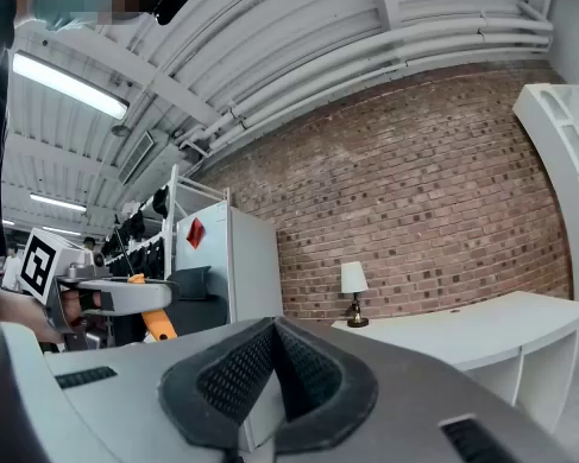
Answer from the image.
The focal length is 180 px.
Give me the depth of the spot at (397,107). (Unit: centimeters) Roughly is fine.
120
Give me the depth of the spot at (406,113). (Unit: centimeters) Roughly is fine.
117
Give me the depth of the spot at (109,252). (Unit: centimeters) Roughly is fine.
197
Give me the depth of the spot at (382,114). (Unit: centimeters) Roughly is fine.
126
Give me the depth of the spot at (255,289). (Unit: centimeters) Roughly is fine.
106
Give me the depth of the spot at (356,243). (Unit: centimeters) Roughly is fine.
122
